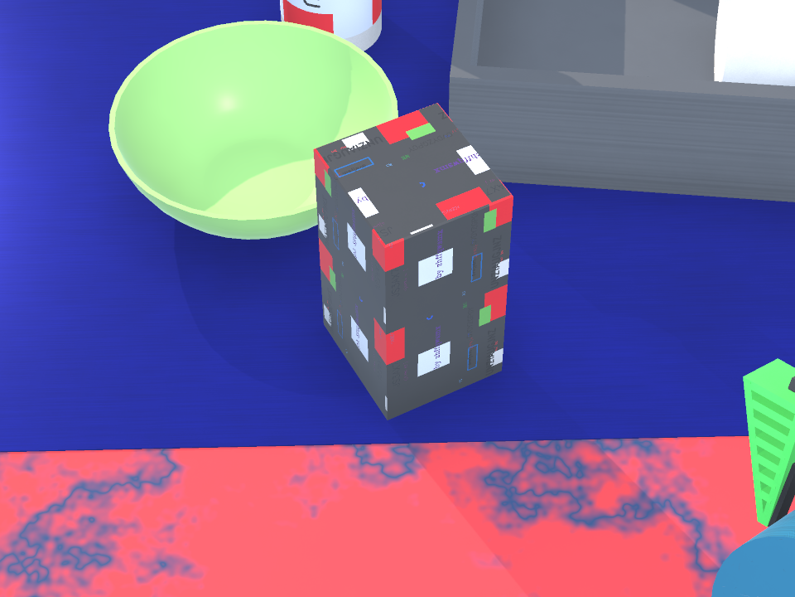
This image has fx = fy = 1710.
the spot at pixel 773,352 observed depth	871 mm
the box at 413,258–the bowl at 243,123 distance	244 mm
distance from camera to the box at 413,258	763 mm
